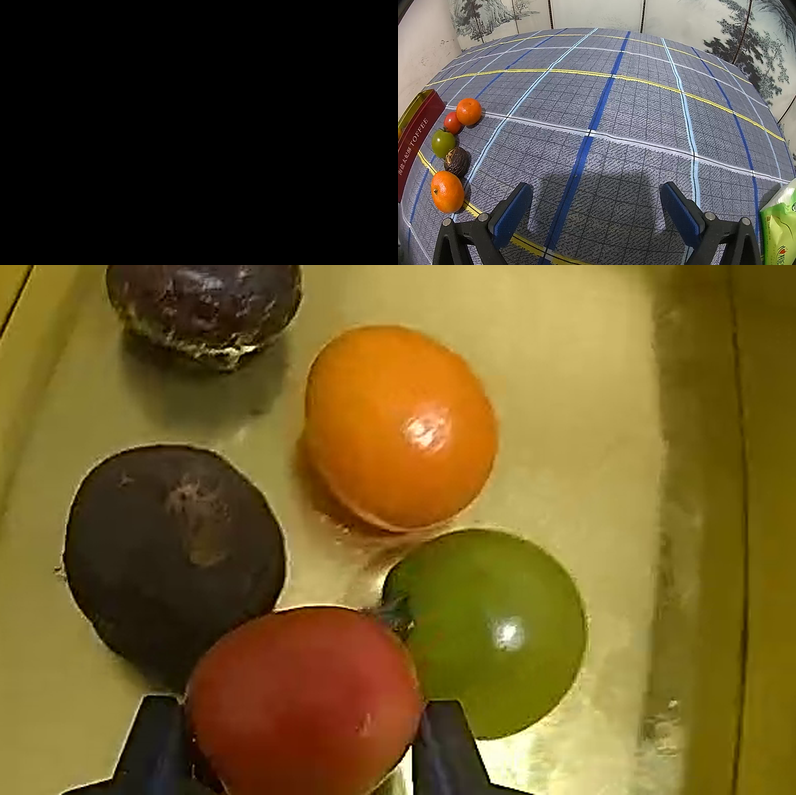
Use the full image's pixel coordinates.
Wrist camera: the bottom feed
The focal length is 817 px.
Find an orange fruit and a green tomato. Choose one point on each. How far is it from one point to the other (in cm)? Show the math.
Orange fruit: pixel (398, 428), depth ≈ 14.1 cm
Green tomato: pixel (490, 624), depth ≈ 12.8 cm
Gap in the image plane ≈ 3.5 cm
Depth gap = 14.1 − 12.8 = 1.3 cm
Straight-line distance = √(gap in the image plane² + depth gap²) = √(3.5² + 1.3²) = 3.7 cm
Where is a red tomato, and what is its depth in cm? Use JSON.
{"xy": [301, 717], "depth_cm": 10.2}
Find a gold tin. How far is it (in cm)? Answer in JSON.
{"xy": [761, 355], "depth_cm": 17.6}
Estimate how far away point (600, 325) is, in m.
0.189
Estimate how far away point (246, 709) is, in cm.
10.4
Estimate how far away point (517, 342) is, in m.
0.184
